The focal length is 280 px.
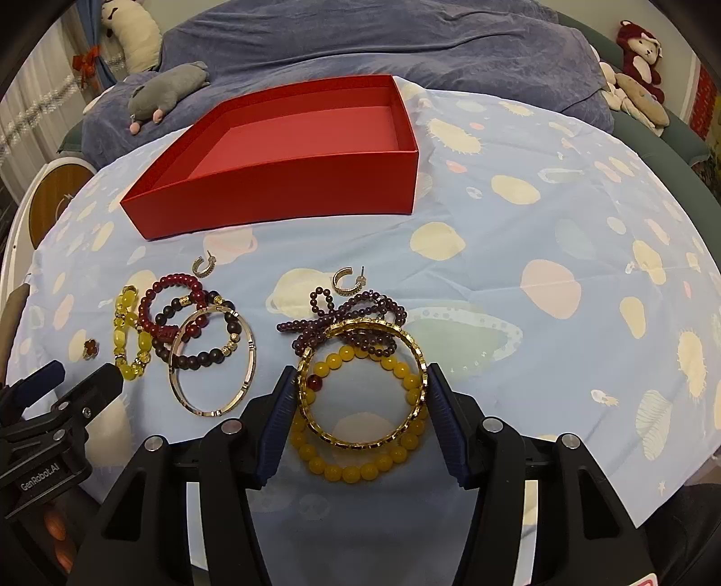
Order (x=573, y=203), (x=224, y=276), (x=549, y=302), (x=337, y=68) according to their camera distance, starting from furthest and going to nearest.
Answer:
(x=337, y=68), (x=573, y=203), (x=224, y=276), (x=549, y=302)

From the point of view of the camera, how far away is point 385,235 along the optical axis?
0.175 m

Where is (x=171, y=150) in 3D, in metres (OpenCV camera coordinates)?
(-0.202, -0.162, 0.212)

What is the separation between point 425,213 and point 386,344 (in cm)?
10.2

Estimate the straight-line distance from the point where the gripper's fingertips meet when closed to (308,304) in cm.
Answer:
5.3

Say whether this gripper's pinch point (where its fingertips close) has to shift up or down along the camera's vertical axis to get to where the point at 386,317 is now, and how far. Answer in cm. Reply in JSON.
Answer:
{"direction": "up", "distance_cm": 2.9}

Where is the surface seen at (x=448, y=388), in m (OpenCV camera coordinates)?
(0.032, 0.032, 0.097)

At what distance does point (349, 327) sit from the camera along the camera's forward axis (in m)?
0.130

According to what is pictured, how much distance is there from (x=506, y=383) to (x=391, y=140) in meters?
0.241

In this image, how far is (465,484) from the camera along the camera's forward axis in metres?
0.062

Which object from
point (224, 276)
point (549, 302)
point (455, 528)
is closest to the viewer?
point (455, 528)

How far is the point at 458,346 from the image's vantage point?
133mm

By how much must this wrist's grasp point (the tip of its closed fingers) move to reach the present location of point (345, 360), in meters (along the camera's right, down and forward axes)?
(-0.009, -0.009, 0.003)

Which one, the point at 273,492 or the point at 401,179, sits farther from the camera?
the point at 401,179

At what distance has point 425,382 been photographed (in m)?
0.114

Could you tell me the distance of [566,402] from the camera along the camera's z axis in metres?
0.109

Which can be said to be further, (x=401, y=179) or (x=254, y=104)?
(x=254, y=104)

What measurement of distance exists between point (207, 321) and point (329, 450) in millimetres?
104

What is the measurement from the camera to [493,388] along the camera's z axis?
0.393 feet

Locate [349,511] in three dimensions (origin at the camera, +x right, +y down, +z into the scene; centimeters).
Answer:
(-0.6, 8.9, 9.6)

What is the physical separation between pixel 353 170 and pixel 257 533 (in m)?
0.201

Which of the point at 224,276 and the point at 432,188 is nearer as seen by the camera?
the point at 224,276

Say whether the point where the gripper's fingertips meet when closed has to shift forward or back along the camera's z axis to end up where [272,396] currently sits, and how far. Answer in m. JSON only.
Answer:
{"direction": "back", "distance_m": 0.036}

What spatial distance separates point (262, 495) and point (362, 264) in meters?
0.136

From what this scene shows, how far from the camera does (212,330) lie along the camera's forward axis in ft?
0.485

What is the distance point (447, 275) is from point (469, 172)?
0.119 m

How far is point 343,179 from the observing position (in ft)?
0.526
